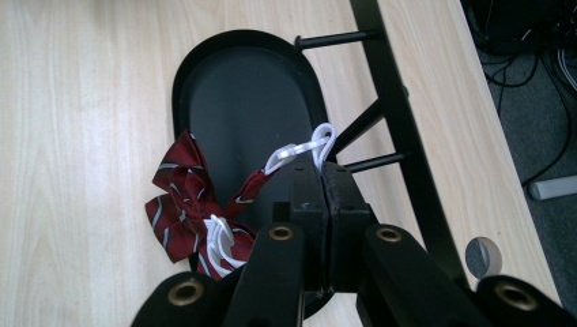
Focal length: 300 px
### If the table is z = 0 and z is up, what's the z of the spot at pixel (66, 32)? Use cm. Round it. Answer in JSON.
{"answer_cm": 0}

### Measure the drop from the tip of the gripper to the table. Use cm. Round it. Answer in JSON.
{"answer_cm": 21}

